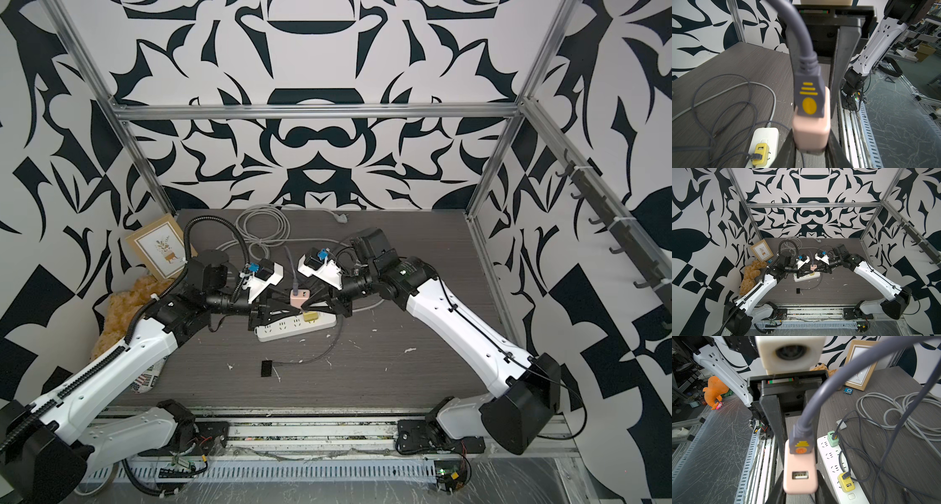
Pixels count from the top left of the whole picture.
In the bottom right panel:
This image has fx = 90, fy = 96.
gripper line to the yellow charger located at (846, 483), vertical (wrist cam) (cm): 16.3 down
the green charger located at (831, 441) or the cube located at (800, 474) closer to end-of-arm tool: cube
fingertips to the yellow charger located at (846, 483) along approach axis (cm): 9.4
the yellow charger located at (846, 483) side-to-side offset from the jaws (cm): 11.9 right
